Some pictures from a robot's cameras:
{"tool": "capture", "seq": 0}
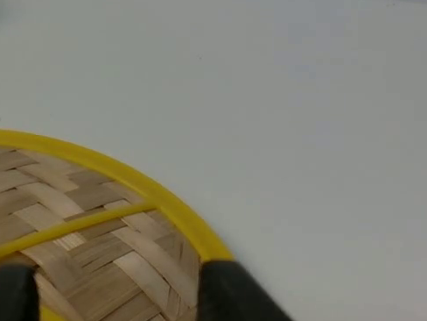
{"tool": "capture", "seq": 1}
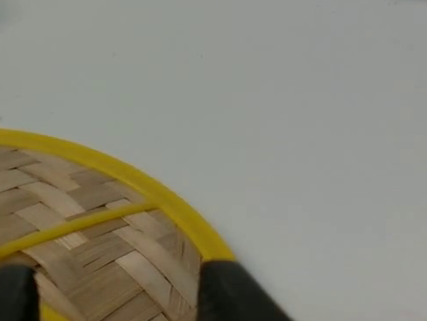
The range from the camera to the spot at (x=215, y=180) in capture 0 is 0.400 metres.
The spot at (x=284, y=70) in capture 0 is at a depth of 0.502 metres.
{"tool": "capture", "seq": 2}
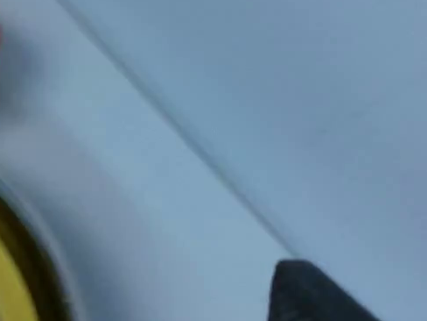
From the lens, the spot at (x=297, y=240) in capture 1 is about 0.375 metres away.
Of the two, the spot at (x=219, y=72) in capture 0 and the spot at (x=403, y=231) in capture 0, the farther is the spot at (x=219, y=72) in capture 0.
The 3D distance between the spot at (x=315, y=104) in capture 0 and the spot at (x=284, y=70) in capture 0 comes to 0.039 metres.
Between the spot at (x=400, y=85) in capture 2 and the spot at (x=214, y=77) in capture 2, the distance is 0.129 metres.
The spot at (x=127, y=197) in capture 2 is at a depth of 0.441 metres.
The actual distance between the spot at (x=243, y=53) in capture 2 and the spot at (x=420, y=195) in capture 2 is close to 0.119 metres.
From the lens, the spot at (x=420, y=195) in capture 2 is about 0.440 metres away.
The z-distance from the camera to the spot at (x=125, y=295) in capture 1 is 0.289 metres.
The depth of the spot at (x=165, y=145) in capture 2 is 0.461 metres.
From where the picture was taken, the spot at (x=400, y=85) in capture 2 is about 0.388 metres away.
